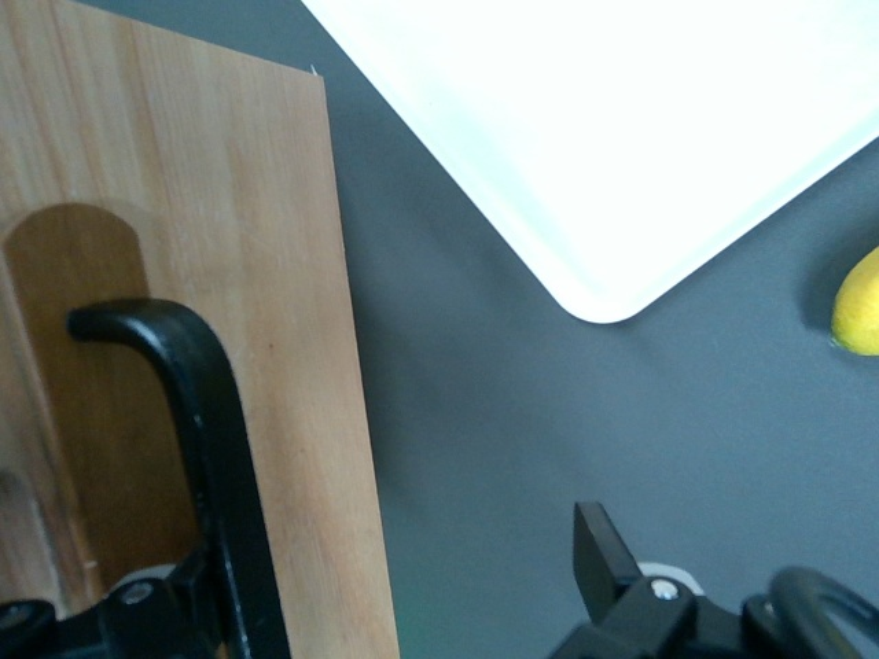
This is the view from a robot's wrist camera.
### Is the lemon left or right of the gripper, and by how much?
Right: 0.207 m

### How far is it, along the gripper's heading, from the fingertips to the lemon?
Approximately 0.106 m

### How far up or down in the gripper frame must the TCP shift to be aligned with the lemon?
Up: 0.051 m

